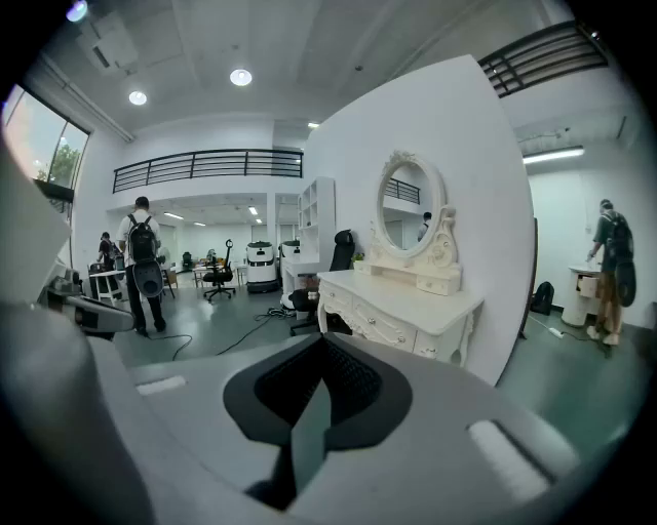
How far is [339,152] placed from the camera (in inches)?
69.30

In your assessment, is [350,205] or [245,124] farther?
[245,124]

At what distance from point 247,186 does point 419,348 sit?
14.537 feet

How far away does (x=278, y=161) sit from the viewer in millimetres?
3739

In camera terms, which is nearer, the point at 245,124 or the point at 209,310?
the point at 209,310

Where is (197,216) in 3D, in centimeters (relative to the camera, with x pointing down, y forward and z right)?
(-145.6, 435.0, -447.6)

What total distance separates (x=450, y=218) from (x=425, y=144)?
0.48m

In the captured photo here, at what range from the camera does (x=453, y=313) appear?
0.43m

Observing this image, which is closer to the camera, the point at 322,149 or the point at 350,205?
the point at 350,205

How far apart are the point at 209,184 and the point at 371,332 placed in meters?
4.63

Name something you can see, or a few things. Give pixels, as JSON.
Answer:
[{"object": "oval mirror", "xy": [406, 200]}, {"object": "white wall panel", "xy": [463, 154]}]

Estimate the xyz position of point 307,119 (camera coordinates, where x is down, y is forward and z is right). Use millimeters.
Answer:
(-4090, 3610, -572)

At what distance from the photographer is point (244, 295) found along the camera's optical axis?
2787mm

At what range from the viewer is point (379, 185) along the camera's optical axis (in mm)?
1044

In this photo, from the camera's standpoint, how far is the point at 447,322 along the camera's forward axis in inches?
15.19

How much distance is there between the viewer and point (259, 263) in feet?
9.85

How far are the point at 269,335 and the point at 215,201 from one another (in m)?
4.31

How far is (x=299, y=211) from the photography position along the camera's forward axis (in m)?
2.72
